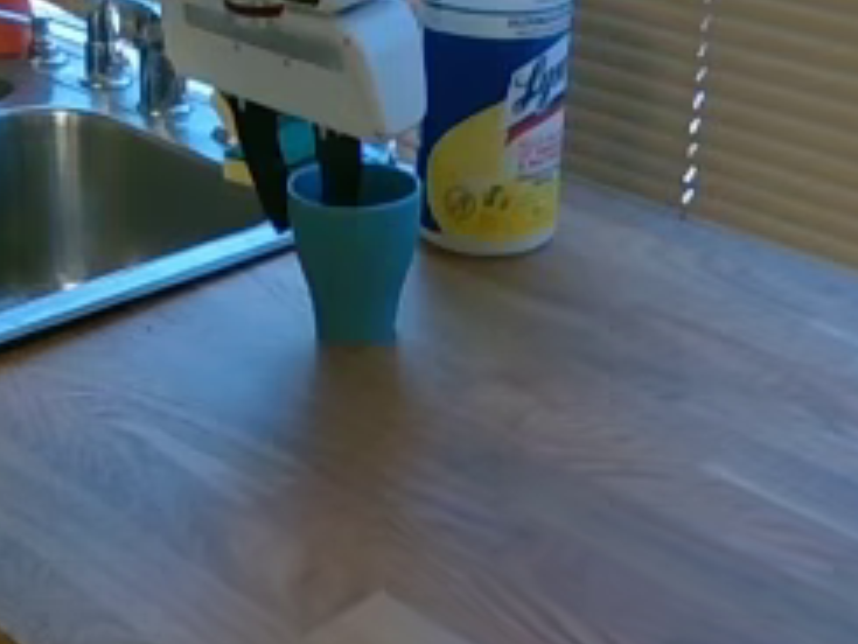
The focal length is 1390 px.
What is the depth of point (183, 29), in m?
0.854
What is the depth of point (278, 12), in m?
0.774
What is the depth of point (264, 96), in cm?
82.9
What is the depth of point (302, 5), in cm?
73.8
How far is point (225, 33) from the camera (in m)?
0.825
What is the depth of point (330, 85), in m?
0.778
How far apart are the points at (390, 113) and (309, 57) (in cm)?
6.3
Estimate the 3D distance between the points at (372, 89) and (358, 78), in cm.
1.5
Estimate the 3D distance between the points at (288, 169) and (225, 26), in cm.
10.3
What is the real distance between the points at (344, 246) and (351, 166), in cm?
5.7
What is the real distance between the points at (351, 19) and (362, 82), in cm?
3.6
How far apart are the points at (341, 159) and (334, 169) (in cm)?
1.0
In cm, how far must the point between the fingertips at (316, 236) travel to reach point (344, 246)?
3.5
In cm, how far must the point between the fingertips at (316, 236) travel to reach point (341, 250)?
3.6
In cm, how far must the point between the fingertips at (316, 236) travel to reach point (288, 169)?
4.6
